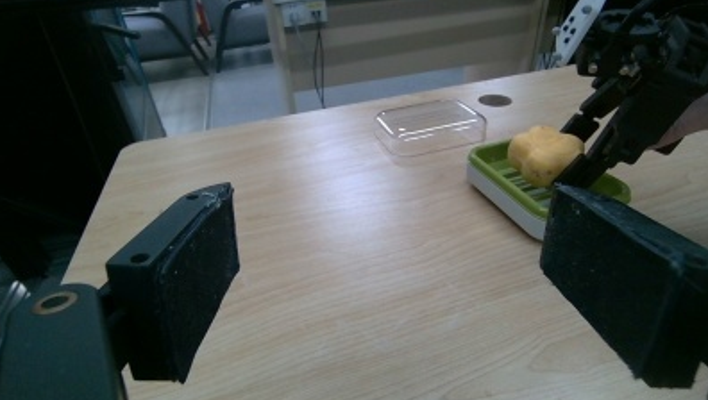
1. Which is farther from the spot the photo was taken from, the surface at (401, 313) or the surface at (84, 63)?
The surface at (84, 63) lies farther out.
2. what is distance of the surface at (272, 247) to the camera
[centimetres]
35.7 cm.
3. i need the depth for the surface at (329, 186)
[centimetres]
About 43.0 cm.
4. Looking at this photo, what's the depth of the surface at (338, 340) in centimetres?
Close to 27.1 cm.
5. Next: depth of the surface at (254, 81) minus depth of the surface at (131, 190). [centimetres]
204.0 cm farther.
